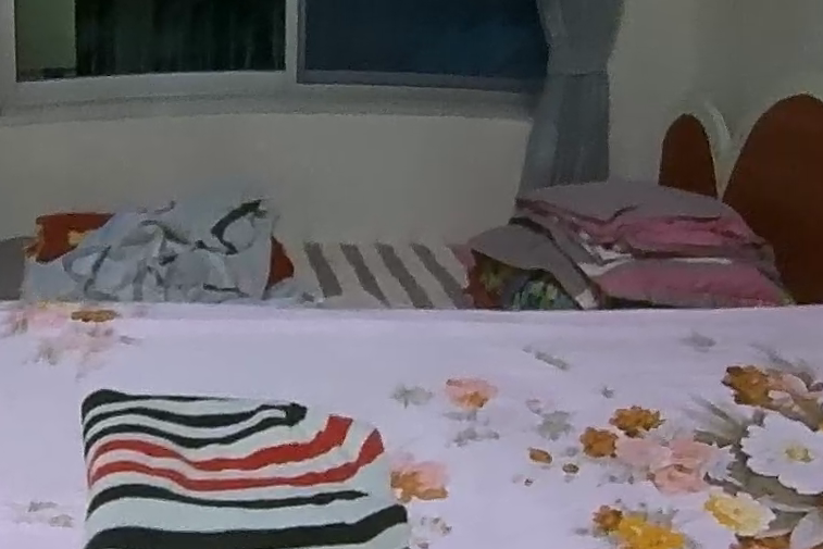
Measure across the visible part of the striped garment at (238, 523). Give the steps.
Actual size ~ 20.8 cm
Opposite edges: (83, 523), (408, 523)
Apparent size = 408 - 83 = 325 px
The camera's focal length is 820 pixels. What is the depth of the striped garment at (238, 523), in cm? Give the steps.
Depth = focal length * actual size / apparent size = 820 * 20.8 / 325 = 52.5 cm
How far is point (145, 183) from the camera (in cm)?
224.8
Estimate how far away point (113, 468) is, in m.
0.56
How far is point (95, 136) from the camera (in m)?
2.19
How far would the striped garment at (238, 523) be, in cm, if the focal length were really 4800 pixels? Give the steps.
Depth = focal length * actual size / apparent size = 4800 * 20.8 / 325 = 307.2 cm
